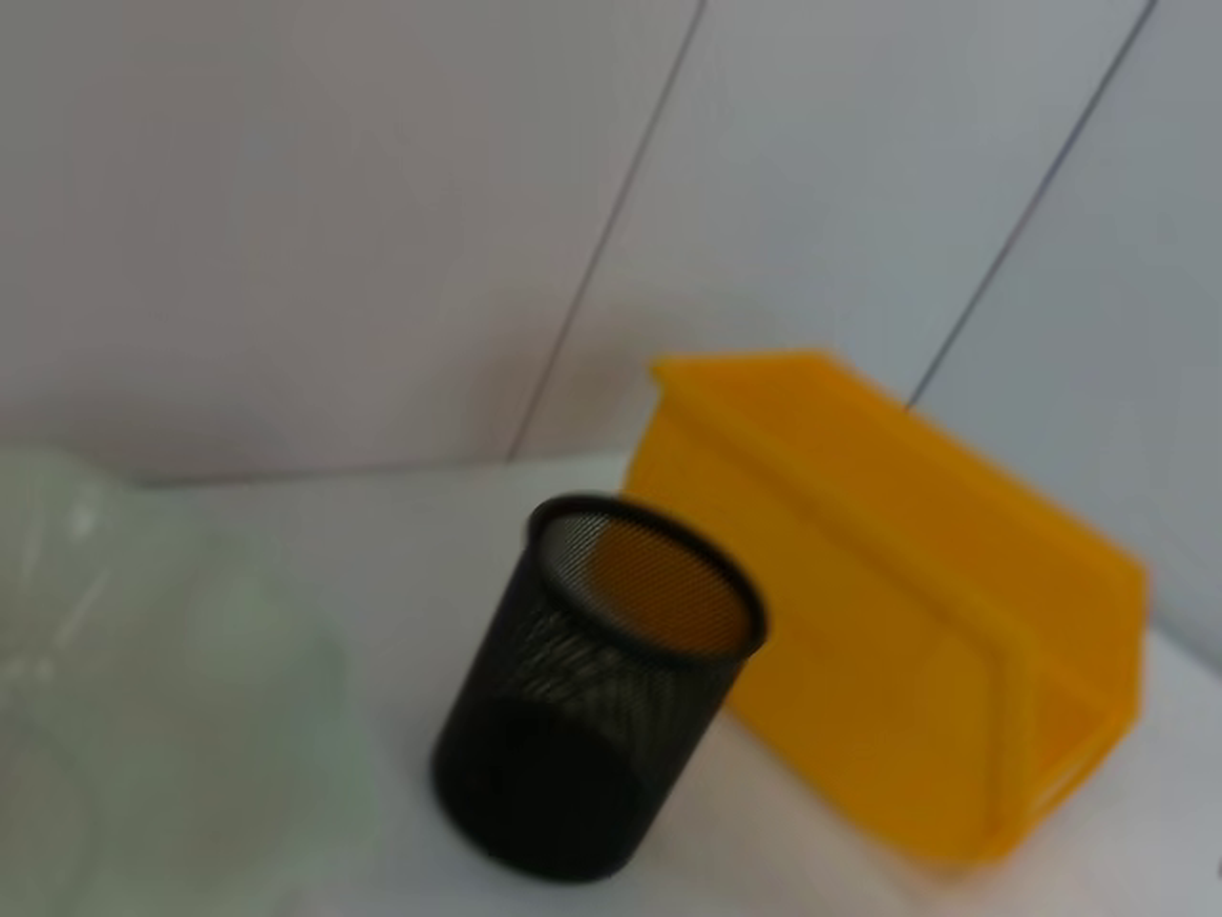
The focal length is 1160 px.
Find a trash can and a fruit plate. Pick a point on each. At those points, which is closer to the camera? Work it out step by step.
Trash can: at (917, 612), depth ≈ 47.4 cm
Fruit plate: at (153, 707), depth ≈ 39.0 cm
Comparison: 39.0 < 47.4
Answer: fruit plate
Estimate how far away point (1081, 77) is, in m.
0.79
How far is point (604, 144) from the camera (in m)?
0.53
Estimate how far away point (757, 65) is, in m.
0.57
